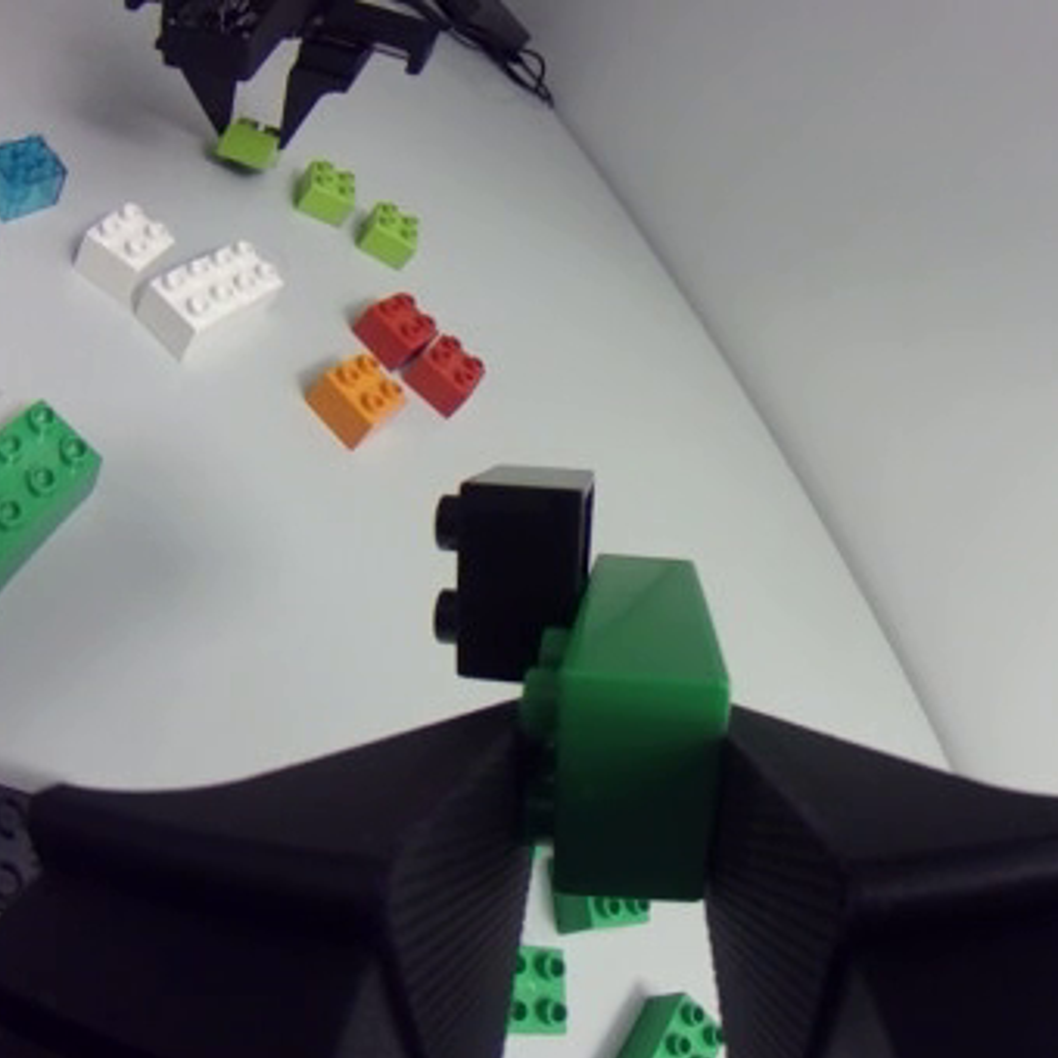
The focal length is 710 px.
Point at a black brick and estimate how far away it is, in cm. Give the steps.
Location: (514, 567)
Opposite edges: (458, 575), (586, 575)
Size in the image = 586 - 458 = 128 px
True size ≈ 2.0 cm
Distance = focal length · true size / size in the image = 710 · 2.0 / 128 = 11.1 cm
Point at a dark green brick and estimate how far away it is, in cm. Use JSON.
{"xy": [651, 701], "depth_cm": 7.5}
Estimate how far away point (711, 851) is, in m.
0.079
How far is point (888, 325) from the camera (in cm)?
69.8
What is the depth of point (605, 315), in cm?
58.9
